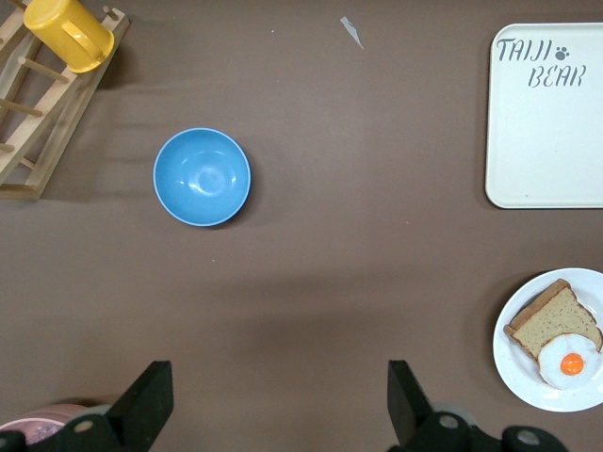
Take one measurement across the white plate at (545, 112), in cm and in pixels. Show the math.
Real size: about 26.8 cm
Edge pixels: (544, 24), (544, 207)
Size in the image = 207 - 24 = 183 px
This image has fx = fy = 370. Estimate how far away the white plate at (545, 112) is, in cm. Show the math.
Depth = focal length * real size / size in the image = 370 * 26.8 / 183 = 54.2 cm
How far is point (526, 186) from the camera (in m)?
0.55
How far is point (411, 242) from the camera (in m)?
0.56
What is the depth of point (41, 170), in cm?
54.0
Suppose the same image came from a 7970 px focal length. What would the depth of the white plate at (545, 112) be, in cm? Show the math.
Depth = focal length * real size / size in the image = 7970 * 26.8 / 183 = 1167.2 cm
